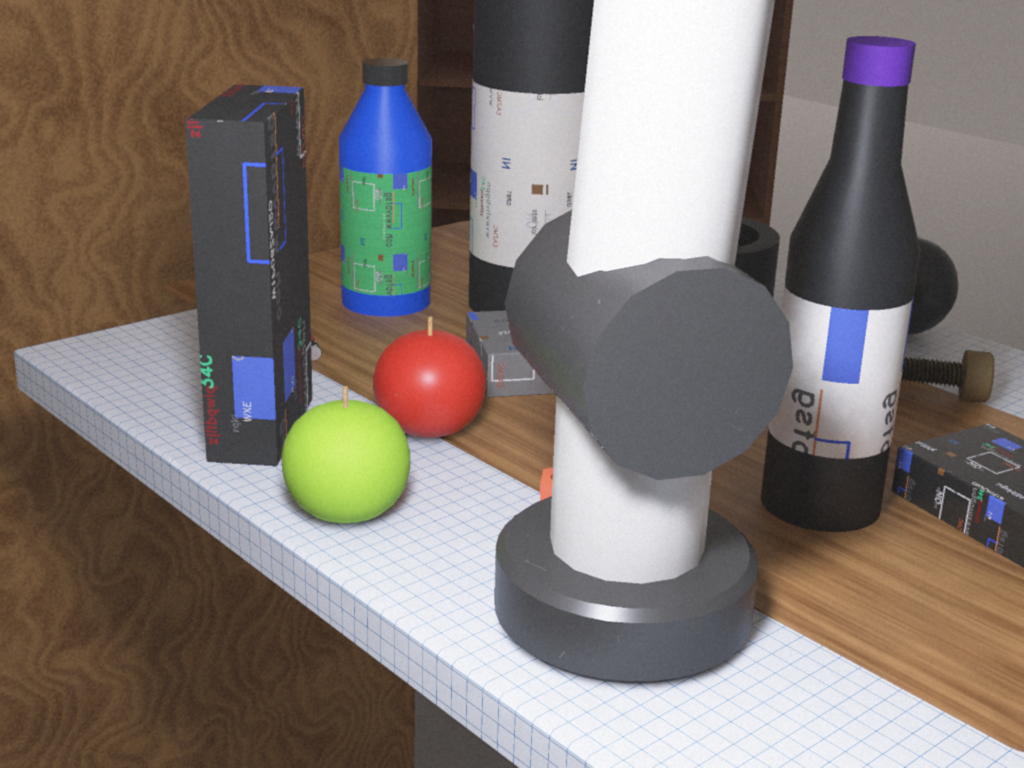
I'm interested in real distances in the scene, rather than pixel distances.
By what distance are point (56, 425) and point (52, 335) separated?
0.274 feet

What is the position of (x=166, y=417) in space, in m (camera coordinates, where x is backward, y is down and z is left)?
(-0.779, 0.019, 0.194)

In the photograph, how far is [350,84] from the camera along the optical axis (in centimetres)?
130.7

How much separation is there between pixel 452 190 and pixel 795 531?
2108 millimetres

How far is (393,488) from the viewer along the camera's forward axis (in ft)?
2.150

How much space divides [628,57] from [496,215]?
0.423 metres

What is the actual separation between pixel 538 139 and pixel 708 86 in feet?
1.317

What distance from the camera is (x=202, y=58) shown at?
1.197 metres

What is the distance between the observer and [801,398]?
2.159ft

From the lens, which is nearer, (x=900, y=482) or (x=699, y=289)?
(x=699, y=289)

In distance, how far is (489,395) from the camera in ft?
2.670

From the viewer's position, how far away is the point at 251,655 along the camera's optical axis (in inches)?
57.06

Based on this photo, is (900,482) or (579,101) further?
(579,101)

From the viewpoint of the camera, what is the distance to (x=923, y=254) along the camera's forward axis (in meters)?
0.903

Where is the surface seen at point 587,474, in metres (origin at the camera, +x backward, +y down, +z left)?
(-0.549, 0.036, -0.030)

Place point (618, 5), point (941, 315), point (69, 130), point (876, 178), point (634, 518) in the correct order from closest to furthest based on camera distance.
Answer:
point (618, 5) → point (634, 518) → point (876, 178) → point (941, 315) → point (69, 130)

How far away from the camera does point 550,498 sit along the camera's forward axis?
2.050 feet

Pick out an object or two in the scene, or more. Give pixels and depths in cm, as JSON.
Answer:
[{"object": "bottle", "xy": [848, 306], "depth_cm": 63.2}, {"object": "box", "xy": [251, 269], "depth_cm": 68.4}]
